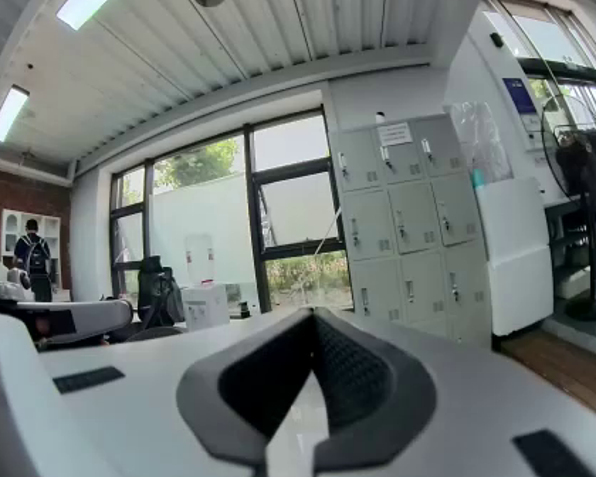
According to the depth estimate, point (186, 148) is 8.5 ft from the camera.
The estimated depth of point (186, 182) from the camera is 8.6 ft.
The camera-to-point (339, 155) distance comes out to 4.4 ft.
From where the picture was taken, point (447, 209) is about 3.8 ft away.
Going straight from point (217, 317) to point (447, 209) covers 6.5 ft.
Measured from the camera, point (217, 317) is 6.0 ft away.
